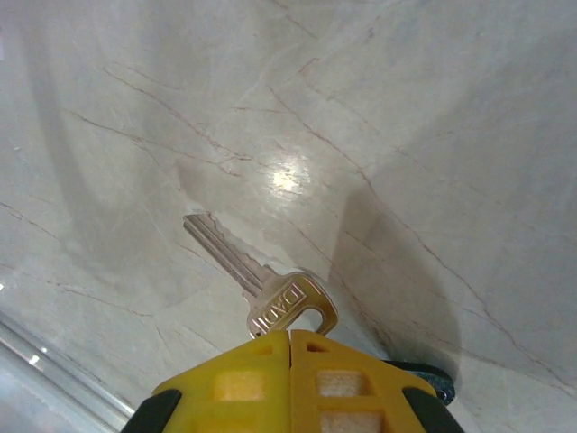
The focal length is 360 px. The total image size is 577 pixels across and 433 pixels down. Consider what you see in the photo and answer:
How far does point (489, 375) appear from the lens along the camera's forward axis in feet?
0.298

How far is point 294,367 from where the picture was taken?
7.1 centimetres

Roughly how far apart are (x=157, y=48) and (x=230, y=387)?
0.081m

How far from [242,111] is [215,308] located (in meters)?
0.070

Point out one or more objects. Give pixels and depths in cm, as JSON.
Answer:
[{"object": "single key", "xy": [261, 280], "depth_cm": 10.8}]

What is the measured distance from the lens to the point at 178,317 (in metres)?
0.137

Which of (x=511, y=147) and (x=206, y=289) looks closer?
(x=511, y=147)

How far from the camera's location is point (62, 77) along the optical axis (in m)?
0.104

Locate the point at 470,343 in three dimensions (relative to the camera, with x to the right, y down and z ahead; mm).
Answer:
(47, 32, 89)

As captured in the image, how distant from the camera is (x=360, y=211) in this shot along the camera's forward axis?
0.085 m

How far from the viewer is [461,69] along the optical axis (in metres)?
0.064

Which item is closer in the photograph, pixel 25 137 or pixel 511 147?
pixel 511 147

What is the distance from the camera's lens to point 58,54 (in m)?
0.101

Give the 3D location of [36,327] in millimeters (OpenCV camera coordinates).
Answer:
(-141, 63, 200)

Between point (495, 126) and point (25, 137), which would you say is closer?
point (495, 126)

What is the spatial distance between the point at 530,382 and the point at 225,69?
10.6 cm

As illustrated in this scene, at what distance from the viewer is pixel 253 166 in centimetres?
9.1

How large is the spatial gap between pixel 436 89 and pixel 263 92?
0.121 ft
